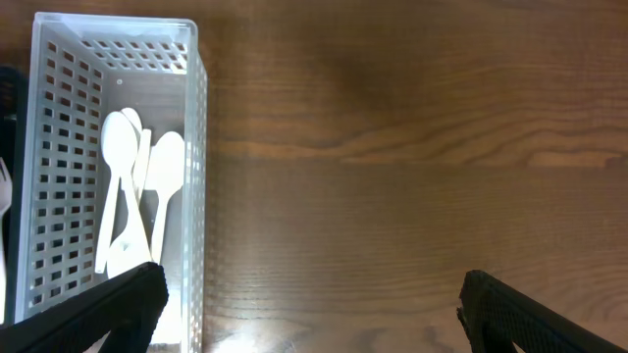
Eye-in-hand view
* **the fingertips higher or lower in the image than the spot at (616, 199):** Lower
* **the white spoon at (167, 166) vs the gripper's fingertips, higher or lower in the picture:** Higher
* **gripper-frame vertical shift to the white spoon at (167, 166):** 0.056 metres down
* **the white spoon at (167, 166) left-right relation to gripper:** Left
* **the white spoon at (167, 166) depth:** 0.327 metres
